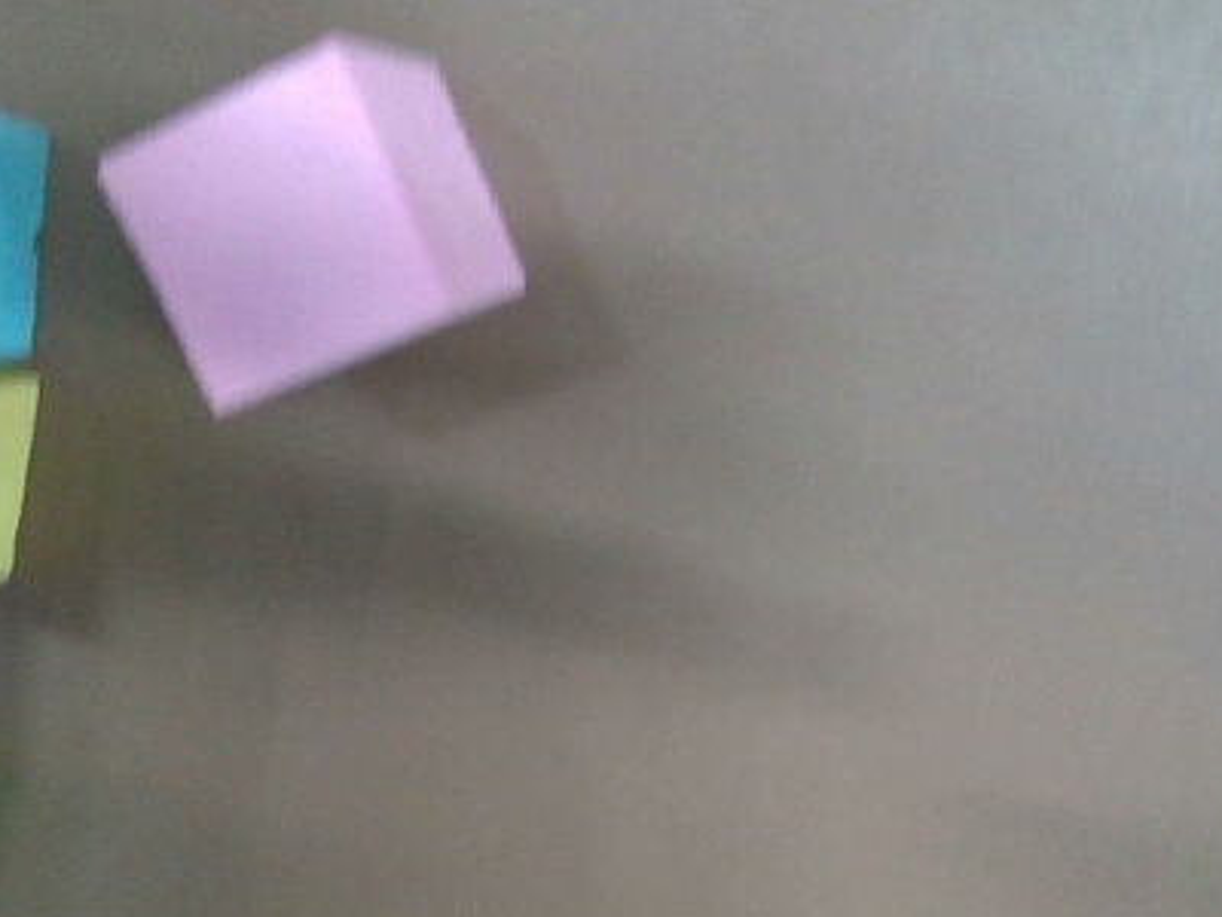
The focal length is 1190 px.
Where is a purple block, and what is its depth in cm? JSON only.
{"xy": [310, 215], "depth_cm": 24.1}
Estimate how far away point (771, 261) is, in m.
0.295
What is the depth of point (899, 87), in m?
0.280
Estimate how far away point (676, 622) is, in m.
0.326
